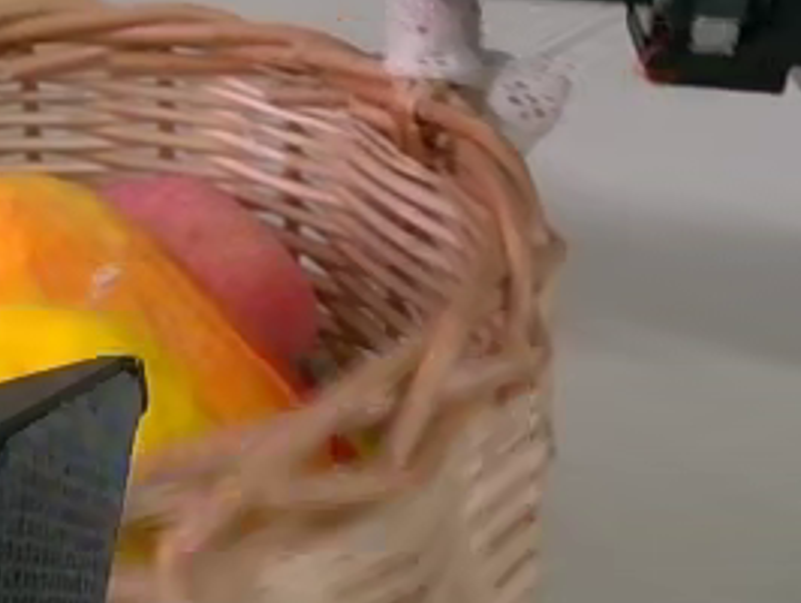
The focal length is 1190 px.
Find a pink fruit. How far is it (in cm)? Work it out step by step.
Position in the image: (209, 233)
Edge pixels: (149, 176), (317, 340)
Apparent span = √((317 - 149)² + (340 - 176)²) = 235 px
Physical span ≈ 5.7 cm
Distance from the camera = focal length · physical span / apparent span = 1190 · 5.7 / 235 = 28.9 cm
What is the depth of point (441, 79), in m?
0.241
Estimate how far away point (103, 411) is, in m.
0.098
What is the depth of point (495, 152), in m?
0.220
